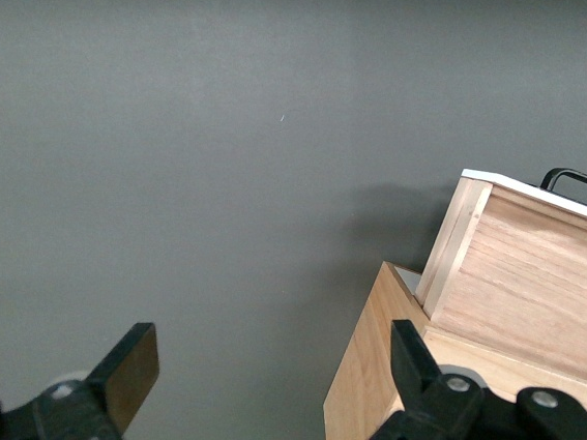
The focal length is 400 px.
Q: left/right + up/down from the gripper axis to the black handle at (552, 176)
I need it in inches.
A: Right by 11.1 inches; up by 2.3 inches.
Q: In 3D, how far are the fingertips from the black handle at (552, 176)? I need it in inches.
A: 15.7 inches.
